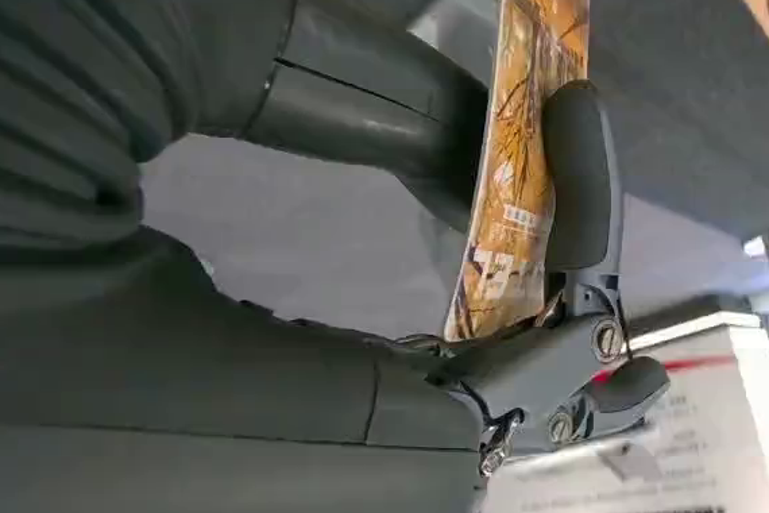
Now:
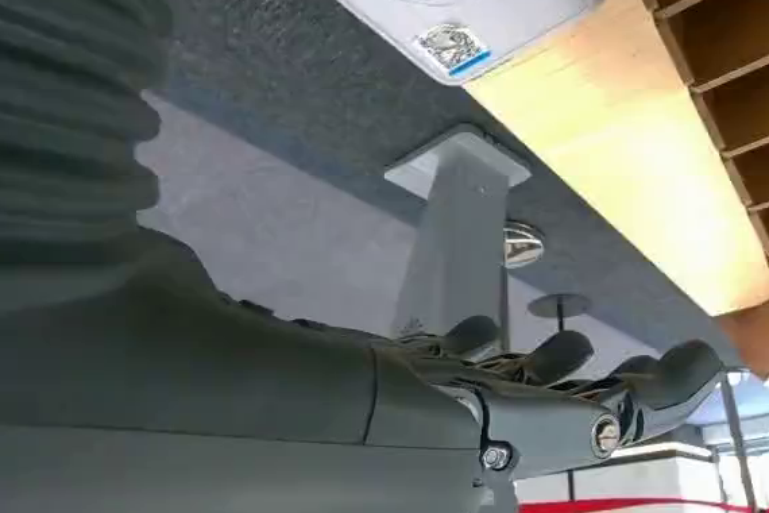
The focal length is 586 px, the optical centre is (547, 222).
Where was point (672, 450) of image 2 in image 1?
[723, 323]
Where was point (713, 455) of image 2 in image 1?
[763, 322]
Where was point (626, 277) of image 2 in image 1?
[658, 140]
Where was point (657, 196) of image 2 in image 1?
out of view
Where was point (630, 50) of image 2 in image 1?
out of view
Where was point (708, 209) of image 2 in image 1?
out of view
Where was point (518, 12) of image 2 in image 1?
out of view
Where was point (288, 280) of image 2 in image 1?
[313, 196]
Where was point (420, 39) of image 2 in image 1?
out of view
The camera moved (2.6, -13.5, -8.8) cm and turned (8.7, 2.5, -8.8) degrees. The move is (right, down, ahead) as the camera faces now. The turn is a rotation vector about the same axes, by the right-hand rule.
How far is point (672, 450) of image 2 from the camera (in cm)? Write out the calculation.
Match in image 1: (723, 323)
Lens distortion: small
Without the rotation = (723, 323) rotated by (-8.7, -2.5, 8.8) degrees = (677, 441)
Parallax in y = 441 - 450 = -9 px, too small to triangulate
Depth ≈ 521.3 cm
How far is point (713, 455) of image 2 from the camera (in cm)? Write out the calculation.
Match in image 1: (763, 322)
Lens distortion: small
Without the rotation = (763, 322) rotated by (-8.7, -2.5, 8.8) degrees = (718, 446)
Parallax in y = 446 - 455 = -9 px, too small to triangulate
Depth ≈ 574.6 cm
